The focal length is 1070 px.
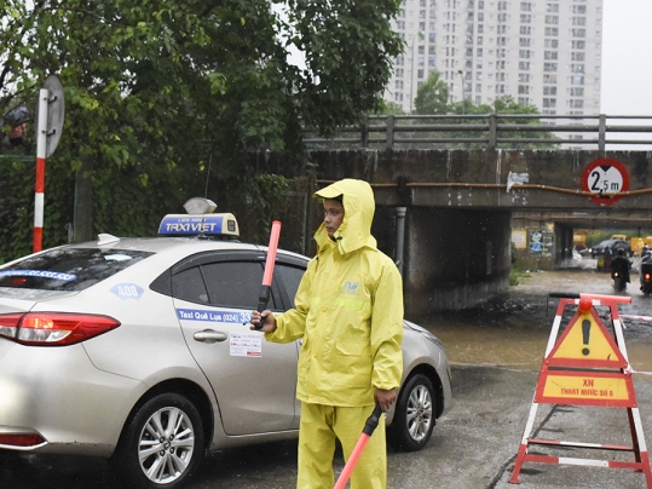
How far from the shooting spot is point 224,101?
14839 millimetres

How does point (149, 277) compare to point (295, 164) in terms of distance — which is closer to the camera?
point (149, 277)

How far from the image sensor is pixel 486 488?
6.64 meters

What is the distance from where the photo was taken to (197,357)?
616cm

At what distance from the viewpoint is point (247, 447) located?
7.48 meters

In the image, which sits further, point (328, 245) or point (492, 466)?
point (492, 466)

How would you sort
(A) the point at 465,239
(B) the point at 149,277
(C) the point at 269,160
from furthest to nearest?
1. (A) the point at 465,239
2. (C) the point at 269,160
3. (B) the point at 149,277

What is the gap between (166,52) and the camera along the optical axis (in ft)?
42.3

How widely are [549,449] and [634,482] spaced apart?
0.97m

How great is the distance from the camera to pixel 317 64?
16365 millimetres

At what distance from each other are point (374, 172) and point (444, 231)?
21.3 feet

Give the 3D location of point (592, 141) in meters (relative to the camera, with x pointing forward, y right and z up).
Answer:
(20.70, 5.15, 2.00)

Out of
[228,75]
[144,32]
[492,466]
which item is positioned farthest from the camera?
[228,75]

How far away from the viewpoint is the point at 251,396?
650 centimetres

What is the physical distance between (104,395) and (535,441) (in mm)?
3593

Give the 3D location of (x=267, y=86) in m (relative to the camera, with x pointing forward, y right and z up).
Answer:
(15.00, -0.81, 2.21)

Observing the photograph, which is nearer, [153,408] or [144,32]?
[153,408]

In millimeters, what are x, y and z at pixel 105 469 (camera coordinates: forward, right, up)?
(6773, -1389, -1415)

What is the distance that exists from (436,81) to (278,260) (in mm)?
59333

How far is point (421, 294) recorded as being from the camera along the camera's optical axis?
24238 mm

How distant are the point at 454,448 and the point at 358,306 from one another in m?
3.20

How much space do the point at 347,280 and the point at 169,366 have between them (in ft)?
4.50

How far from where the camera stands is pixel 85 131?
40.2 ft
